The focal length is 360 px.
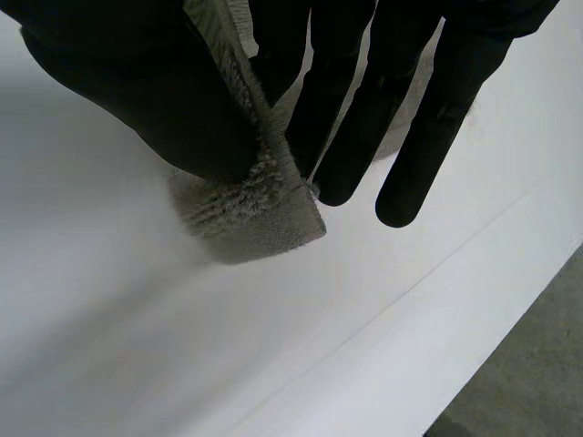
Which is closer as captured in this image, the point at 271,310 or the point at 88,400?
the point at 88,400

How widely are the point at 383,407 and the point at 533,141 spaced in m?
0.362

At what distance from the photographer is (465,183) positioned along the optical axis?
1.141ft

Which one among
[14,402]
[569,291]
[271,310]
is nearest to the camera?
[14,402]

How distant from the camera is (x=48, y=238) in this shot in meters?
0.163

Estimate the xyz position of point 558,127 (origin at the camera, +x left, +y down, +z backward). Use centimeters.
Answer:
(-36.3, -11.8, -47.7)

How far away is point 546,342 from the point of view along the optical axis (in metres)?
0.815

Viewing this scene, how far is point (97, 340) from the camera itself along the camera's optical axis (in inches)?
6.84

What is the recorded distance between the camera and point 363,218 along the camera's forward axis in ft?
0.903

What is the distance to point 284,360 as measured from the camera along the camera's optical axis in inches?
9.17

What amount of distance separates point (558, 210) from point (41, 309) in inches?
22.08

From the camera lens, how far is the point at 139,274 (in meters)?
0.185

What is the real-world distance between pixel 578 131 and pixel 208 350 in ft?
1.964

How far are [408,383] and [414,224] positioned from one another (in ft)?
0.440

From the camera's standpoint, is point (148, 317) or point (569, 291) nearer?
point (148, 317)

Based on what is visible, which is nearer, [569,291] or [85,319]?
[85,319]

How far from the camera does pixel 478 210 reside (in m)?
0.360

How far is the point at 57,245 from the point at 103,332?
48 mm

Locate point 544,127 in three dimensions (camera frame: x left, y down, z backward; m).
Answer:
(-0.324, -0.112, -0.450)

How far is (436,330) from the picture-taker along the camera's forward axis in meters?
0.321

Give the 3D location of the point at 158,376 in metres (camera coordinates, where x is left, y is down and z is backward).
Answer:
(0.069, 0.085, -0.189)

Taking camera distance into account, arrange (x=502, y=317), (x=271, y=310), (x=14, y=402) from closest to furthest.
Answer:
1. (x=14, y=402)
2. (x=271, y=310)
3. (x=502, y=317)

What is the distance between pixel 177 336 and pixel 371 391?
0.538 feet
